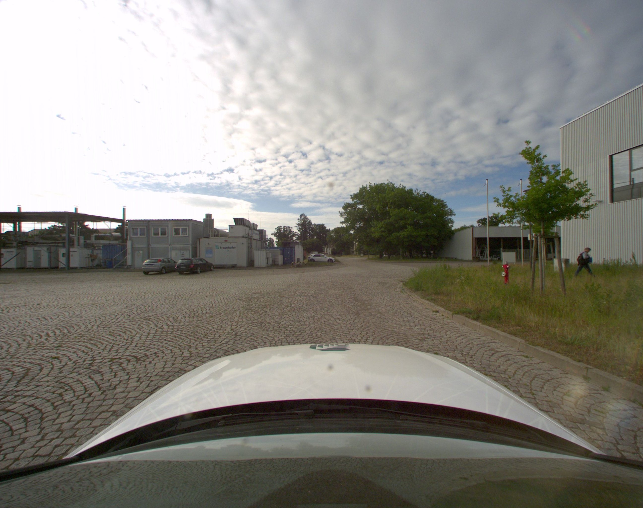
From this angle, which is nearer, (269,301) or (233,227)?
(269,301)

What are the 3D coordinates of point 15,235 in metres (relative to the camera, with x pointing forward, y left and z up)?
(34.60, 44.63, 2.47)

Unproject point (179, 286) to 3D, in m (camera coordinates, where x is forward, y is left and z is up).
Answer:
(11.76, 7.14, -1.62)

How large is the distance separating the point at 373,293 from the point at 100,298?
10.0 metres

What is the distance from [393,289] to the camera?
37.0 ft

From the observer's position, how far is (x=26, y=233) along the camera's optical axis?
35.9m

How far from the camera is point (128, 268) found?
28329 mm

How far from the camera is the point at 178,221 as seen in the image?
28523 mm

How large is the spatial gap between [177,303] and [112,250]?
107 ft

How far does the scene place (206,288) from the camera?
34.7 feet

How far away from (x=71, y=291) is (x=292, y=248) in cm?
2524

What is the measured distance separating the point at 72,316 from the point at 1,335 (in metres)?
1.36

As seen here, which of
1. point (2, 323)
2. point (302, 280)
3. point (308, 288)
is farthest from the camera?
point (302, 280)

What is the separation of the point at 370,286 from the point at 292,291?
415 centimetres

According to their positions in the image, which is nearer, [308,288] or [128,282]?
[308,288]

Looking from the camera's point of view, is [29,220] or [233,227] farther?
[29,220]

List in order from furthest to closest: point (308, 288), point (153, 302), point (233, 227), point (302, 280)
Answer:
point (233, 227) → point (302, 280) → point (308, 288) → point (153, 302)

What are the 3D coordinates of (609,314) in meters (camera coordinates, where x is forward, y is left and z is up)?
(5.01, -5.90, -1.28)

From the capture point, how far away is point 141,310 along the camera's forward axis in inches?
256

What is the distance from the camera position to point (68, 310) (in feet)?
21.4

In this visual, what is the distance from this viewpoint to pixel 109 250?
101 feet

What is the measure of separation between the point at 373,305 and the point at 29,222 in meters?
48.3

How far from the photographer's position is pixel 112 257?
3094 cm
